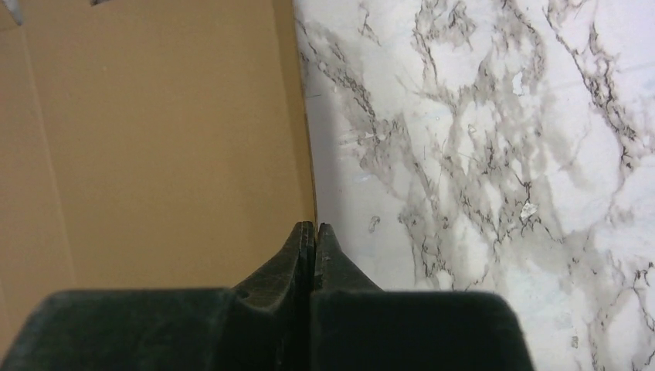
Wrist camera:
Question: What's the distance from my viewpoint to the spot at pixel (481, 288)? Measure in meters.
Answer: 0.225

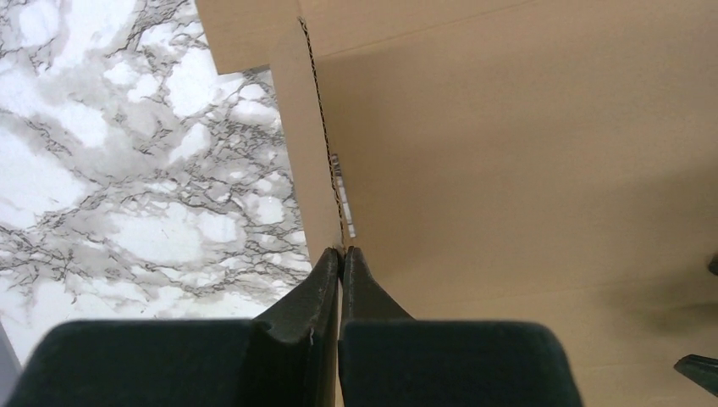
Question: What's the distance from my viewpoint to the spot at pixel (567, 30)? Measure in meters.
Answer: 0.205

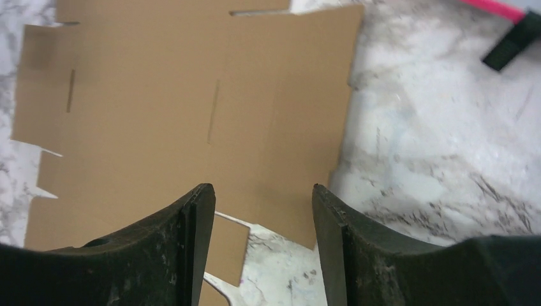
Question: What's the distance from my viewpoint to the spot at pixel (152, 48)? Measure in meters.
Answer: 0.308

